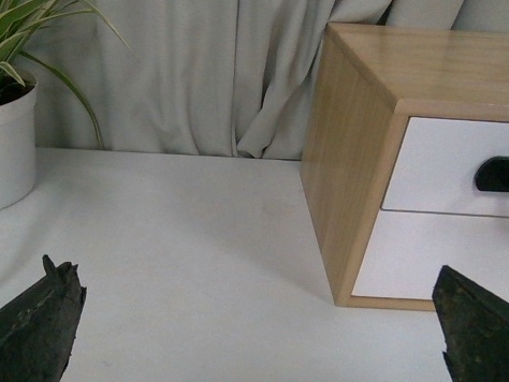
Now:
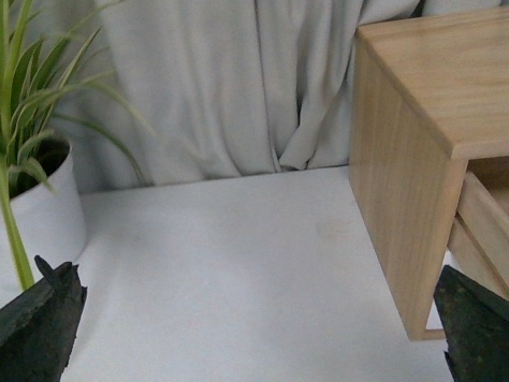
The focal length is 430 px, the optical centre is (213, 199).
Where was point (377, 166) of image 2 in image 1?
[328, 148]
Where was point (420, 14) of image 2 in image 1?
[384, 23]
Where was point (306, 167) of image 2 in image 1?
[262, 156]
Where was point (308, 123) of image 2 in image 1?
[270, 108]
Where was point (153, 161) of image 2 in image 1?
[115, 123]
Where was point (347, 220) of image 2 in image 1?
[293, 204]
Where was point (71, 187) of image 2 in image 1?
[29, 124]
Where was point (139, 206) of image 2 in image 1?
[93, 165]
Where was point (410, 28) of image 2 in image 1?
[374, 30]
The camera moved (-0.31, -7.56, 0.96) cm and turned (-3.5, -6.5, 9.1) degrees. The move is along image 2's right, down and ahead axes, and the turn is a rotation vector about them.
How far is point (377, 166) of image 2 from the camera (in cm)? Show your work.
In image 1: (328, 148)
Lens distortion: small
Without the rotation = (328, 148) rotated by (3.5, 6.5, -9.1) degrees = (371, 96)
Disparity in y = 96 − 166 = -70 px
Pixels from centre = 96 − 199 = -103 px
Depth = (focal length × move down − pixels from centre × move ahead) / disparity = (430 × (-7.56) − (-103) × 0.96) / (-70) = (-3250.8 − (-98.88)) / (-70) = -3151.92 / (-70) = 45.0 cm
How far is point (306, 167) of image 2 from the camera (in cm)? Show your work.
In image 1: (262, 156)
Lens distortion: small
Without the rotation = (262, 156) rotated by (3.5, 6.5, -9.1) degrees = (303, 117)
Disparity in y = 117 − 167 = -50 px
Pixels from centre = 117 − 199 = -82 px
Depth = (focal length × move down − pixels from centre × move ahead) / disparity = (430 × (-7.56) − (-82) × 0.96) / (-50) = (-3250.8 − (-78.72)) / (-50) = -3172.08 / (-50) = 63.4 cm
